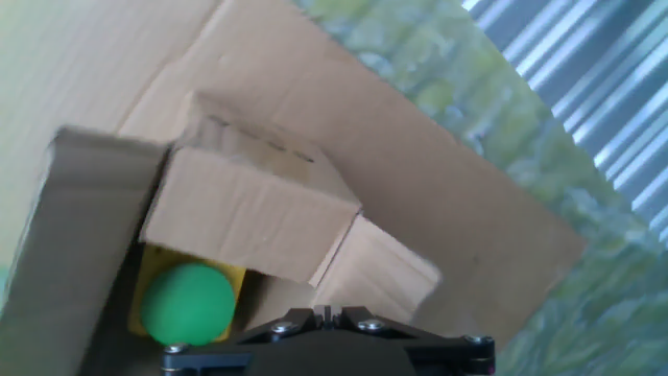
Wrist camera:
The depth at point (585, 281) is 17.4in.
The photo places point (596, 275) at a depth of 17.4in.
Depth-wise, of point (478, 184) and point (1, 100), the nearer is point (1, 100).
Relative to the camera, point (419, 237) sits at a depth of 15.6in.
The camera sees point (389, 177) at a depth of 15.0in.
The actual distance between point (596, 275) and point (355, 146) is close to 10.4in.
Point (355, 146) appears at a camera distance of 14.5in.
